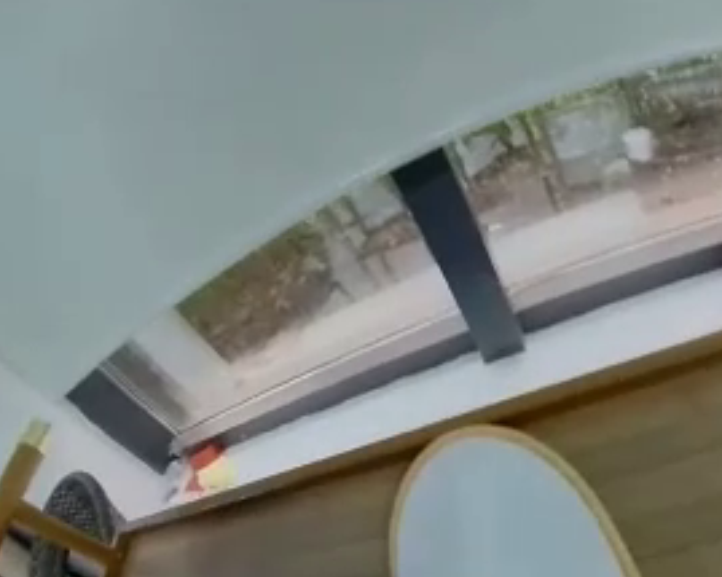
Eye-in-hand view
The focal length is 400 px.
Q: I want the depth gap: how far behind the point at x=648, y=328 is the point at x=331, y=237?
A: 308 mm
Q: I want the depth gap: how far behind the point at x=481, y=572 is the point at x=138, y=162?
A: 408 mm
Q: I want the depth gap: how far behind the point at x=89, y=283 is the point at x=438, y=296?
A: 188 mm
Q: Work out how far the point at x=331, y=237 is from the point at x=648, y=328.
A: 615 mm
Q: How far away does the point at x=261, y=216 sit from the point where this was shot?
A: 562 mm
Q: How far does the point at x=138, y=162 sit from the point at x=438, y=296?
A: 570 mm
Q: How long would a straight line from the point at x=89, y=283 to the point at x=481, y=572 be?
A: 728 mm
